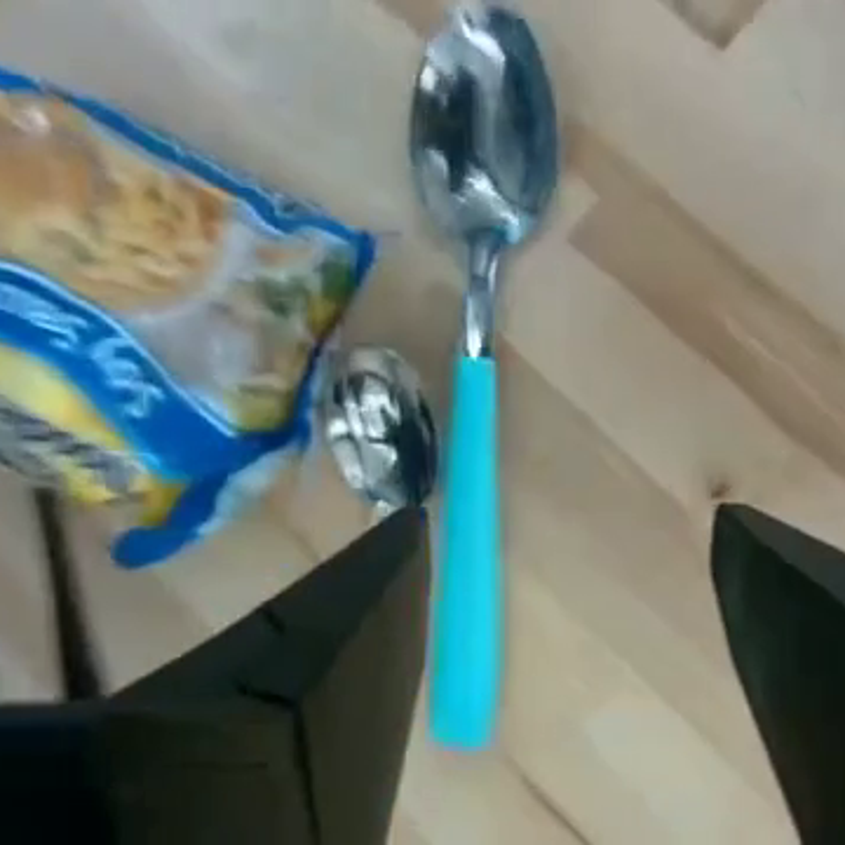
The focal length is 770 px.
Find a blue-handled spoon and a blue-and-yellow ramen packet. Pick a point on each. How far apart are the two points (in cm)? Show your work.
Blue-handled spoon: at (468, 470), depth ≈ 20.2 cm
Blue-and-yellow ramen packet: at (97, 306), depth ≈ 17.6 cm
Offset in the image plane ≈ 9.3 cm
Depth offset = 20.2 - 17.6 = 2.6 cm
Total distance = √(offset in the image plane² + depth offset²) = √(9.3² + 2.6²) = 9.7 cm
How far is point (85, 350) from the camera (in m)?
0.177
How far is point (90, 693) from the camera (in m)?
0.259
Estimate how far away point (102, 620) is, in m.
0.255
